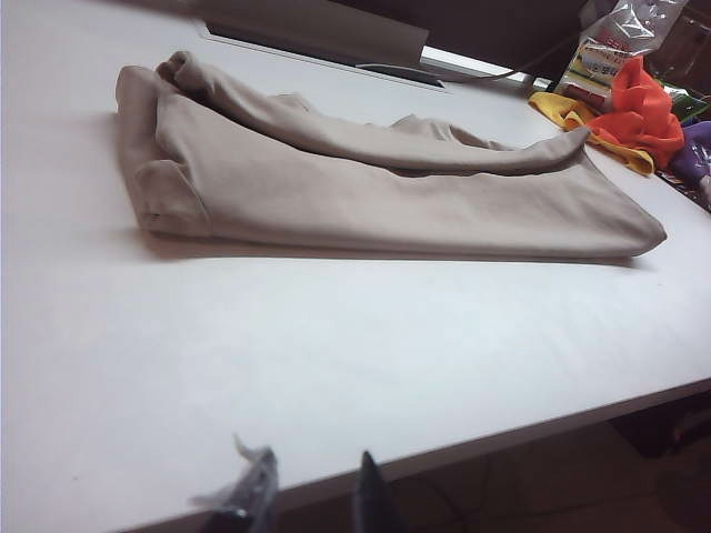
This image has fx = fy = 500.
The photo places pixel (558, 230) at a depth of 51.1 cm.
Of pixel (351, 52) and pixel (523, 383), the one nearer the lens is pixel (523, 383).
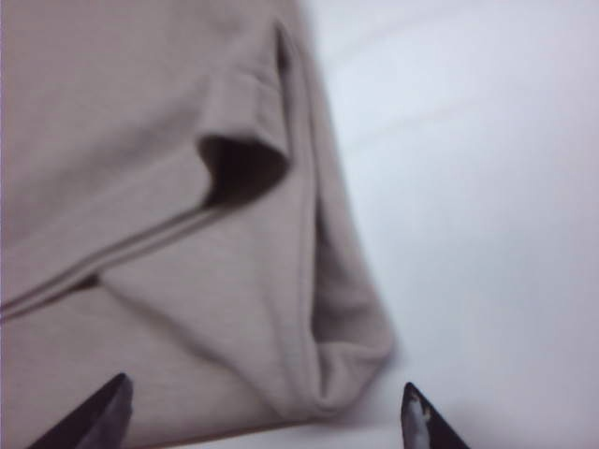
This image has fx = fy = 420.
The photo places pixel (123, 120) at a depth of 17.7 cm.
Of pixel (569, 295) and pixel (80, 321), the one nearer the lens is pixel (569, 295).
